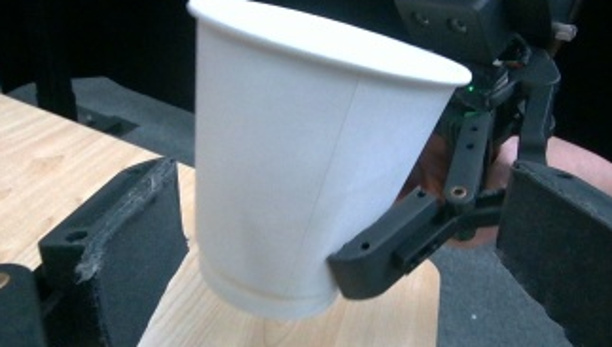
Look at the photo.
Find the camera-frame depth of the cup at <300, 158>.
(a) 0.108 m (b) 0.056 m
(a)
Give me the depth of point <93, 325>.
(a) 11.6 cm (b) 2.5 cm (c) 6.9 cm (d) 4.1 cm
(c)
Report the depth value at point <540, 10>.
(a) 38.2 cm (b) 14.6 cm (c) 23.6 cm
(b)
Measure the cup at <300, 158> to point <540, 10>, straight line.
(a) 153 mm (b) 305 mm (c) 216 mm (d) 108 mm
(d)
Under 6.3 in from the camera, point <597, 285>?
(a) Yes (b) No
(a)
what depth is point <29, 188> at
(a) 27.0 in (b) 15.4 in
(b)
